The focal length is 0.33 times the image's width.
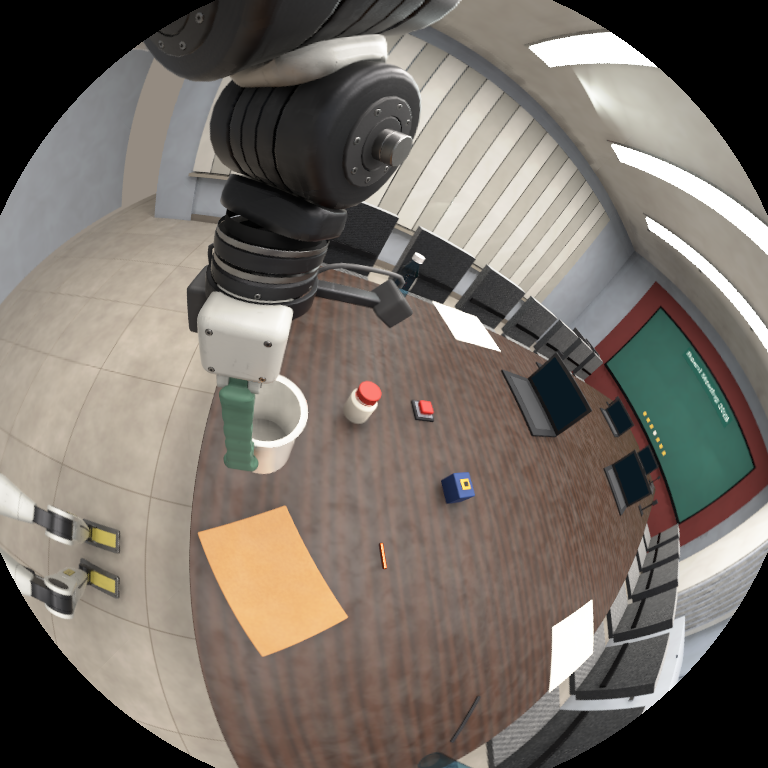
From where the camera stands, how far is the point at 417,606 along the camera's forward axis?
1.105ft

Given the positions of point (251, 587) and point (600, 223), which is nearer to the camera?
point (251, 587)

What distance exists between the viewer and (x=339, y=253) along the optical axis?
146.7cm

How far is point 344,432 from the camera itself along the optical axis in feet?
1.701

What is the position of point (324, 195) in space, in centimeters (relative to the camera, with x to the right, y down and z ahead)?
(-2.2, -7.0, 7.4)

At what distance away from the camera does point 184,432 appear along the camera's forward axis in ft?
3.058

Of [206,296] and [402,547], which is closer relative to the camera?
[206,296]

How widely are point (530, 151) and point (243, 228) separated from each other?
12.363 feet

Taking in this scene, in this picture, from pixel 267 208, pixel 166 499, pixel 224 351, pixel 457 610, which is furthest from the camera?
pixel 166 499

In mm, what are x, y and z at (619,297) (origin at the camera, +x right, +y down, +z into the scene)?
(4717, -1732, 3276)

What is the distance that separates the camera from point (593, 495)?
2.794 ft

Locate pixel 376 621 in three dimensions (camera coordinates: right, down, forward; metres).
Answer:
(-0.013, 0.404, 0.295)

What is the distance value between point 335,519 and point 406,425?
0.290m

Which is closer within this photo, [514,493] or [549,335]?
[514,493]

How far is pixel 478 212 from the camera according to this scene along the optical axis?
2.533 metres

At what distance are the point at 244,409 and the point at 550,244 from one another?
14.378 feet

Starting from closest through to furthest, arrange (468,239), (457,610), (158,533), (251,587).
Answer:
(251,587) → (457,610) → (158,533) → (468,239)

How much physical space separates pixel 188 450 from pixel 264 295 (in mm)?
1211

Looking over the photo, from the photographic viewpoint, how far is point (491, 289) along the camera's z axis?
1.830 meters

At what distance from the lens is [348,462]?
47.9 cm

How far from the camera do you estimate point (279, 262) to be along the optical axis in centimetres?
9.7

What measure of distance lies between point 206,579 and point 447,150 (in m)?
3.460

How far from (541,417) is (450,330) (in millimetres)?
570
